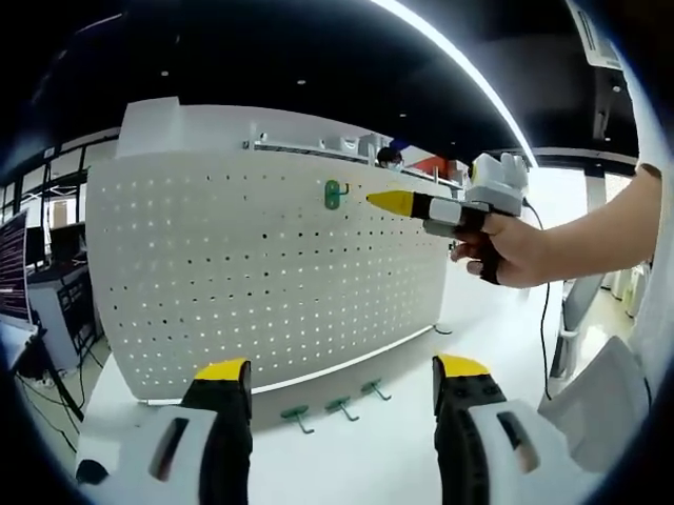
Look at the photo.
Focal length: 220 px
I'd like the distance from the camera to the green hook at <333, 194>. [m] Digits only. 0.326
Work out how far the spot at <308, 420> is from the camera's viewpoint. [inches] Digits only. 10.3
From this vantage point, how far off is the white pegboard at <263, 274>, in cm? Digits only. 29.2
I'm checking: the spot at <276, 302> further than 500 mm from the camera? Nope
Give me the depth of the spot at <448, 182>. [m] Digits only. 3.918
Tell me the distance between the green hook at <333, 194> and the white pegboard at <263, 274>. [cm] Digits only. 15.5
